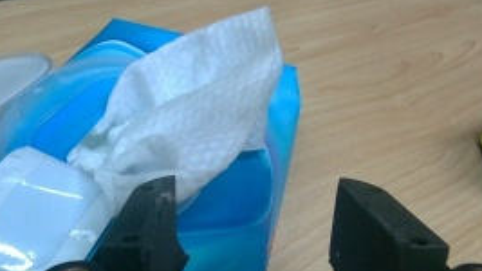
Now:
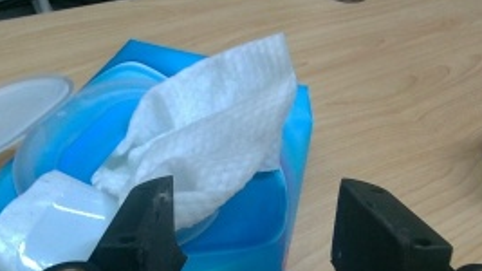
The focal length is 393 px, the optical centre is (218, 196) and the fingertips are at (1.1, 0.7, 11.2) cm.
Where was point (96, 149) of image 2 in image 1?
[73, 126]
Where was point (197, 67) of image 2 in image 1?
[179, 42]
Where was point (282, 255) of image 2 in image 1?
[267, 238]
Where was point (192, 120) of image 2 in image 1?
[173, 96]
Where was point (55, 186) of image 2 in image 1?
[26, 163]
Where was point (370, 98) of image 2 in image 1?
[362, 83]
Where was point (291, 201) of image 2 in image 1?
[277, 182]
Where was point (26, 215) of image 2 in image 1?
out of view
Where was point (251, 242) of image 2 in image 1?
[234, 224]
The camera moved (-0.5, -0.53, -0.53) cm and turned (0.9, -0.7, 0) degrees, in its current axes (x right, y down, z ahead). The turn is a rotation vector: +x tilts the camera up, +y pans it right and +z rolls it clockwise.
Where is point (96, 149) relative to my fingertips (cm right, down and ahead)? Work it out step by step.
In image 1: (73, 126)
Lens distortion: small
Corrected for the turn = (73, 126) rotated by (-0.9, 0.7, 0) degrees = (79, 133)
Shift in x = 79 - 96 = -17 px
Pixels from centre = 79 - 218 = -139 px
Depth = (focal length * move right - pixels from centre * move ahead) / shift = (393 * (-0.5) - (-139) * (-0.53)) / (-17) = (-196.5 - 73.67) / (-17) = -270.17 / (-17) = 15.9 cm
Right of the camera = (x - centre x) * depth / focal length = (96 - 218) * 15.9 / 393 = -4.9 cm
Down from the camera = (y - centre y) * depth / focal length = (149 - 196) * 15.9 / 393 = -1.9 cm
Offset = (right, down, depth) - fingertips = (-4.9, -1.9, 15.9) - (1.1, 0.7, 11.2) = (-6.0, -2.6, 4.7) cm
Between the fingers? no
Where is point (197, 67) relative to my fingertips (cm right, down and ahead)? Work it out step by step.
In image 1: (179, 42)
Lens distortion: small
Corrected for the turn = (179, 42) rotated by (-0.9, 0.7, 0) degrees = (184, 49)
Shift in y = 49 - 67 = -18 px
Pixels from centre = 49 - 196 = -147 px
Depth = (focal length * move down - pixels from centre * move ahead) / shift = (393 * (-0.53) - (-147) * (-0.53)) / (-18) = (-208.29 - 77.91) / (-18) = -286.2 / (-18) = 15.9 cm
Right of the camera = (x - centre x) * depth / focal length = (197 - 218) * 15.9 / 393 = -0.8 cm
Down from the camera = (y - centre y) * depth / focal length = (67 - 196) * 15.9 / 393 = -5.2 cm
Offset = (right, down, depth) - fingertips = (-0.8, -5.2, 15.9) - (1.1, 0.7, 11.2) = (-1.9, -5.9, 4.7) cm
Between the fingers? no
